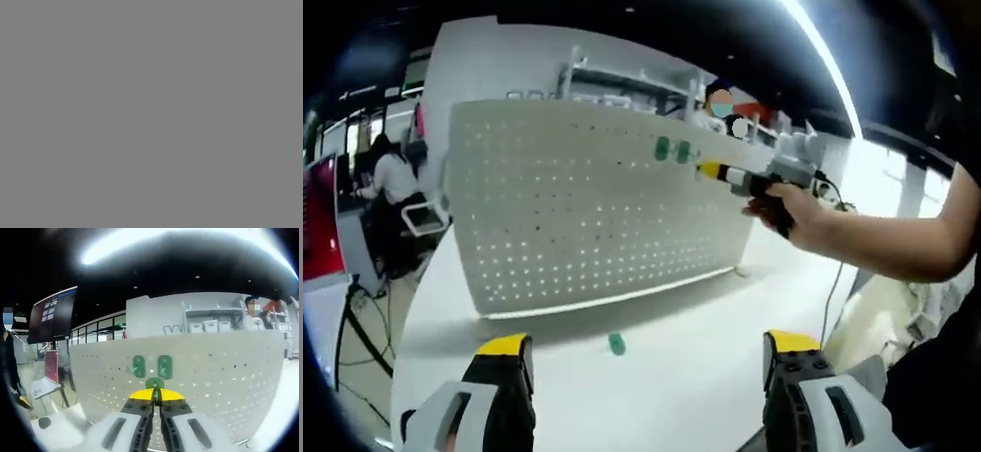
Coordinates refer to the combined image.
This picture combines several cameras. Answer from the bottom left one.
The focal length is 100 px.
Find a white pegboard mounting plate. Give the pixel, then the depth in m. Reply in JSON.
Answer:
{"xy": [210, 382], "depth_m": 0.144}

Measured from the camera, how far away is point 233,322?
81.39 inches

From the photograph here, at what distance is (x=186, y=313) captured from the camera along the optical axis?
81.37 inches

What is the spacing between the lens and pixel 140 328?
9.283 ft

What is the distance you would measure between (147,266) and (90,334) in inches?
179.69

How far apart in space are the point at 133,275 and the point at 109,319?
272.2cm

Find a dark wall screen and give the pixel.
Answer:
[51,314]

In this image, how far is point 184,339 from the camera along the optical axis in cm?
16.0

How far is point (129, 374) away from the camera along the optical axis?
191mm

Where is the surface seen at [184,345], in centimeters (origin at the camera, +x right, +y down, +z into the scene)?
(4.8, 0.5, 16.0)

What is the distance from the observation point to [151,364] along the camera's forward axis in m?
0.18

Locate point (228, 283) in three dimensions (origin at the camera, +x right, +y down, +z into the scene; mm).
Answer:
(1988, -1626, 1776)

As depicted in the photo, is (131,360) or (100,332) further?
(100,332)

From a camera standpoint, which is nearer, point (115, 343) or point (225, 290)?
point (115, 343)

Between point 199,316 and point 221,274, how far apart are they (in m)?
1.32

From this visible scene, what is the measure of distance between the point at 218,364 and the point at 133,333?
2.84m

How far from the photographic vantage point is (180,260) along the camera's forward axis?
1.41 metres

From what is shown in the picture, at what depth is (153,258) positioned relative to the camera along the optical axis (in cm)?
138.0

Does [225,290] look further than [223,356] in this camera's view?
Yes
